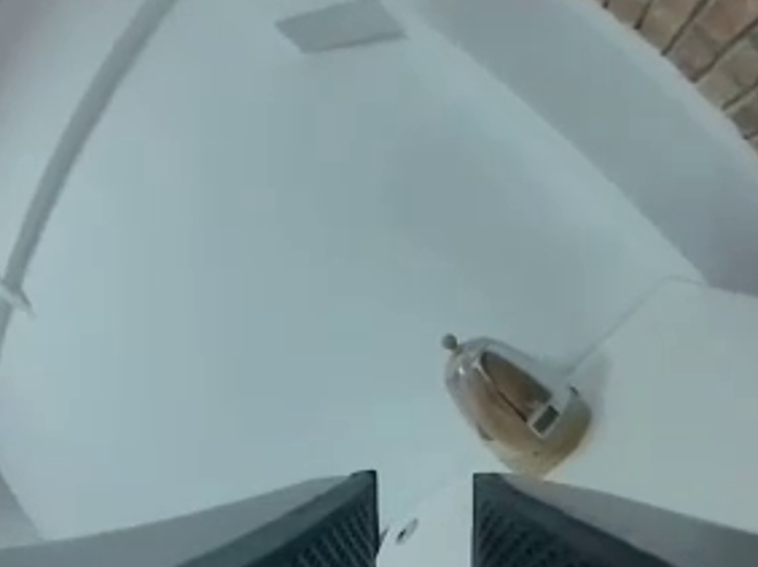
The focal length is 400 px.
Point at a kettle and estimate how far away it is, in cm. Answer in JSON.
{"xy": [530, 415], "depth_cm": 53.5}
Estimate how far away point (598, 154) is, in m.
0.563
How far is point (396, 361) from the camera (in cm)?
81.8
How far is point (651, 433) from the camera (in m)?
0.397
